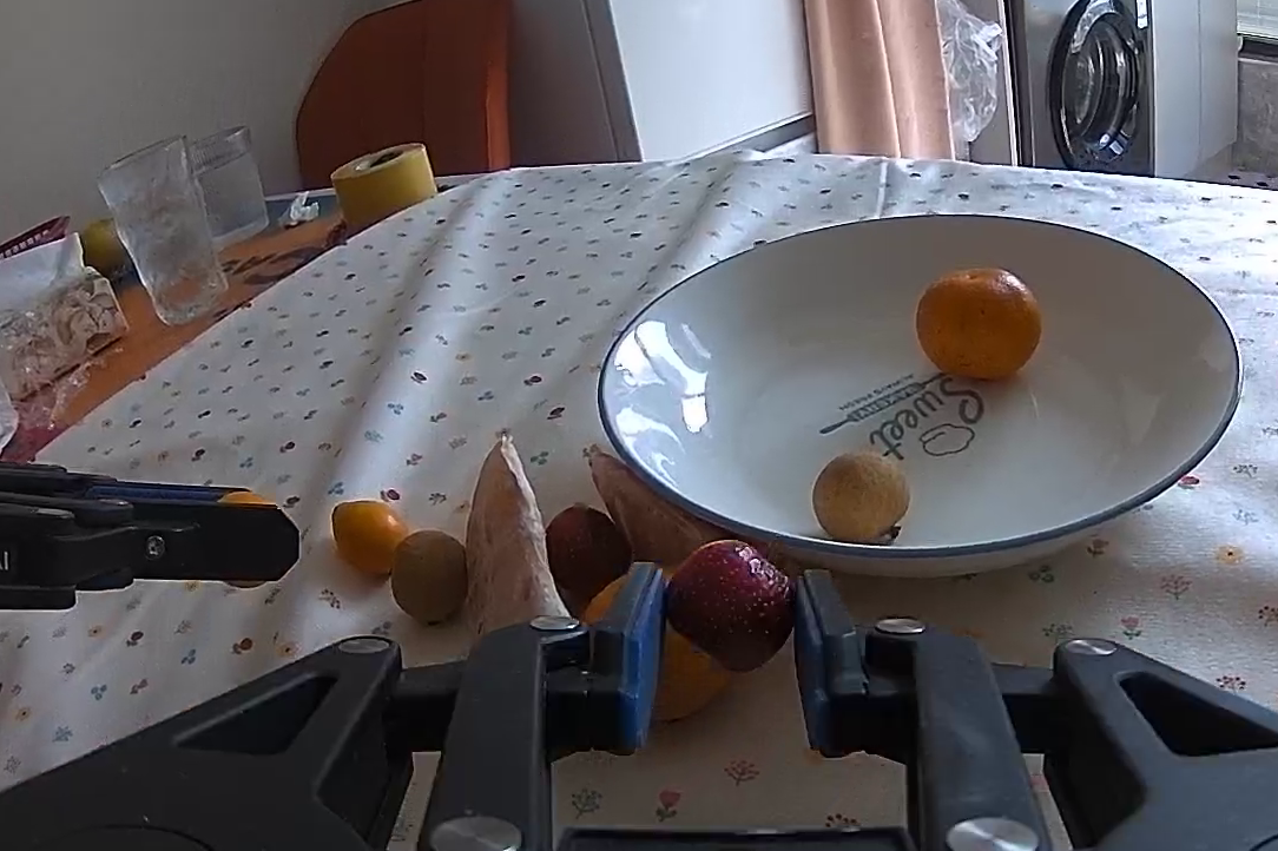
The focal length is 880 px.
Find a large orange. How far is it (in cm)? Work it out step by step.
Position in the image: (981, 323)
Edges: (916, 324), (1041, 324)
Apparent size = 1041 - 916 = 125 px
Real size ≈ 4.4 cm
Distance = focal length * real size / apparent size = 880 * 4.4 / 125 = 31.0 cm
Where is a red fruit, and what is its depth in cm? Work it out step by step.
Position in the image: (725, 599)
Edges: (684, 561), (779, 647)
Apparent size = sqrt((779 - 684)^2 + (647 - 561)^2) = 128 px
Real size ≈ 1.9 cm
Distance = focal length * real size / apparent size = 880 * 1.9 / 128 = 13.1 cm
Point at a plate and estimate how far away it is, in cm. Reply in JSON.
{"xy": [778, 360], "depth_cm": 33.8}
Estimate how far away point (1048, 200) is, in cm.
47.1
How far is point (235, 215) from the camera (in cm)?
72.2
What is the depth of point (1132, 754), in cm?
6.5
